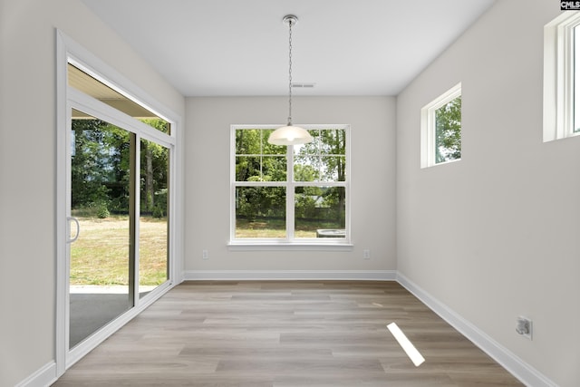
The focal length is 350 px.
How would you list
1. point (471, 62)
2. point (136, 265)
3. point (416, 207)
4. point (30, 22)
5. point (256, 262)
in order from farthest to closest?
1. point (256, 262)
2. point (416, 207)
3. point (136, 265)
4. point (471, 62)
5. point (30, 22)

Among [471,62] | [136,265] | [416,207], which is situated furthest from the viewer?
[416,207]

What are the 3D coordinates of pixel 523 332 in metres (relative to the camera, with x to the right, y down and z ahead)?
(1.53, 0.91, 2.29)

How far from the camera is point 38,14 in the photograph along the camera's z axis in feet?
6.98

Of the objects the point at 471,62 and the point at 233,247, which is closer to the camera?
the point at 471,62

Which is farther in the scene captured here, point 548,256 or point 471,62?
point 471,62

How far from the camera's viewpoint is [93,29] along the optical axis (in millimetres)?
2723

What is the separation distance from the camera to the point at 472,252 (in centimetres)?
297

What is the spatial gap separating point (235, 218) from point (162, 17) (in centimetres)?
296

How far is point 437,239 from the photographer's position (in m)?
3.69

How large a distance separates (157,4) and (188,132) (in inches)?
99.0

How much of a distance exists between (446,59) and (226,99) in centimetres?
293

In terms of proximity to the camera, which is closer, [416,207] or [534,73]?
[534,73]

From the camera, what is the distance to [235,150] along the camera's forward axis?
5.17 metres

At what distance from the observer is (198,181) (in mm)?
5035

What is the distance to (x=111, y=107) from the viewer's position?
3018mm

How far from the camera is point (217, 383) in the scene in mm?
2248

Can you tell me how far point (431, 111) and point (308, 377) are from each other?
3179mm

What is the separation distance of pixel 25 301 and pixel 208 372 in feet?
3.96

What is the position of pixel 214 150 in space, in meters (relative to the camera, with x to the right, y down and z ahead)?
(-1.09, -0.62, 5.04)

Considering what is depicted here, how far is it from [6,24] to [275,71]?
2543 millimetres

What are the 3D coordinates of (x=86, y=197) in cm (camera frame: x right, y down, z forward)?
(-158, 3, 271)

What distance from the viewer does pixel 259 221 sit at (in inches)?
203
